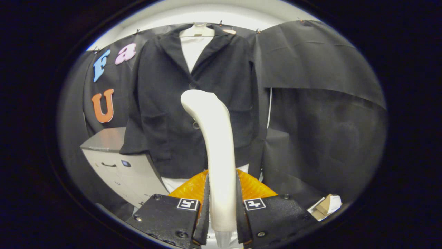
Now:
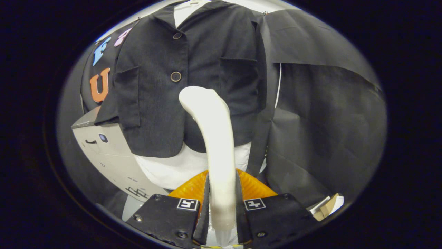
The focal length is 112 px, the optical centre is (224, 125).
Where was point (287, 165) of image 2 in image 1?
[282, 176]
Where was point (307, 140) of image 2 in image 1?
[296, 153]
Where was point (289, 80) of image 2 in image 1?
[278, 102]
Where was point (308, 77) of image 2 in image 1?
[294, 100]
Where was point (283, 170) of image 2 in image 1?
[279, 181]
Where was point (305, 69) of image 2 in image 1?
[292, 92]
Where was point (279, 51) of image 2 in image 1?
[269, 75]
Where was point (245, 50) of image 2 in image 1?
[245, 93]
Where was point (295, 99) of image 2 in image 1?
[284, 119]
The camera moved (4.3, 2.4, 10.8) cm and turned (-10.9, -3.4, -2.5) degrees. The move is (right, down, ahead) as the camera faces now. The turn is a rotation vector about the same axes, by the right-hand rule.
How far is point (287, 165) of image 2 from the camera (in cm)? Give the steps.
Match in image 1: (282, 176)
Lens distortion: too large to triangulate
Depth ~ 65.1 cm
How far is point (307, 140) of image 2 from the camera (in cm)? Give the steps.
Match in image 1: (296, 153)
Lens distortion: too large to triangulate
Depth ~ 48.7 cm
